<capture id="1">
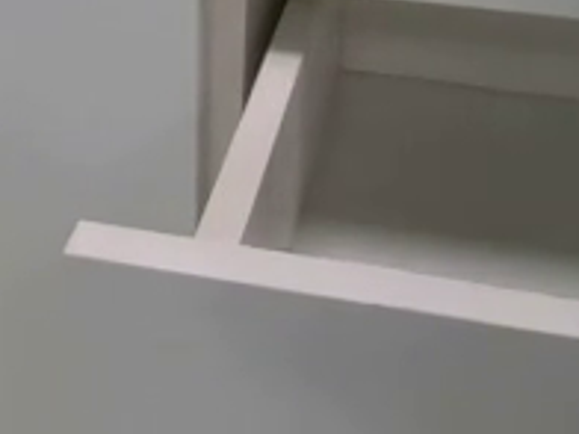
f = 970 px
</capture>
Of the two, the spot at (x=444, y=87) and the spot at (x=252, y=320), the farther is the spot at (x=444, y=87).
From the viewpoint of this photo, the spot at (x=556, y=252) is 59.6 cm away.
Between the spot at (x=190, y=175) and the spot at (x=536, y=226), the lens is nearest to the spot at (x=190, y=175).
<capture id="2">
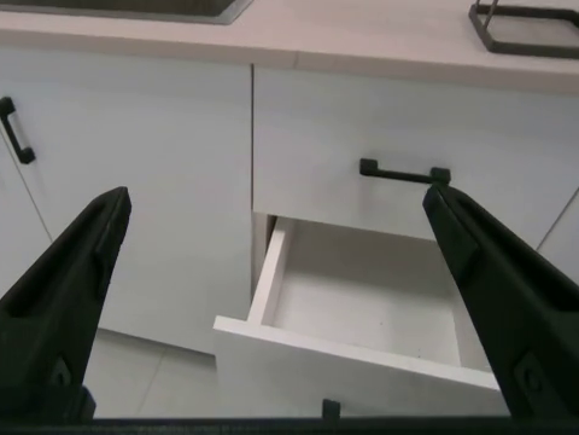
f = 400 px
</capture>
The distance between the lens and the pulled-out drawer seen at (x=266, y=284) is 52.6 cm.
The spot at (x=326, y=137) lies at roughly 48.3 cm from the camera.
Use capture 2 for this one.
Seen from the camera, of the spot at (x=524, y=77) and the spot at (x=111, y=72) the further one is the spot at (x=111, y=72).
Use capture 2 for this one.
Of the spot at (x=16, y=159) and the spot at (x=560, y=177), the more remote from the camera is the spot at (x=16, y=159).
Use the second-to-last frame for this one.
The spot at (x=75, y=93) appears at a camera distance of 50.3 cm.
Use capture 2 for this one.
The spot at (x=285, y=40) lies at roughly 43.3 cm from the camera.
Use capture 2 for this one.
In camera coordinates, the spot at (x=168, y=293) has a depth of 72.8 cm.
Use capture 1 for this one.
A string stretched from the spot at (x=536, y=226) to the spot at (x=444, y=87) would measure 15.0 cm.
